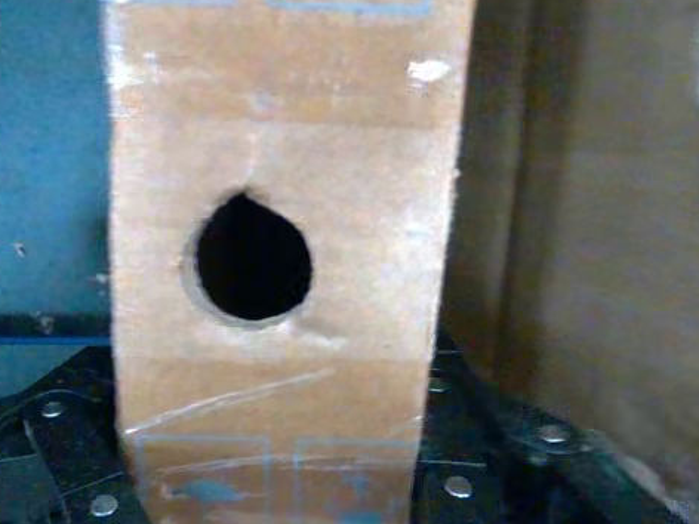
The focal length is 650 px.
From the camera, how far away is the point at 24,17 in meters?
0.181

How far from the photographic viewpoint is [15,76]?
7.23 inches

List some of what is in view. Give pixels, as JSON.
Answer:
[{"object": "box", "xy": [289, 125]}]

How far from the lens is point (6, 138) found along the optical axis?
187 mm

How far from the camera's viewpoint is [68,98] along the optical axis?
188 mm
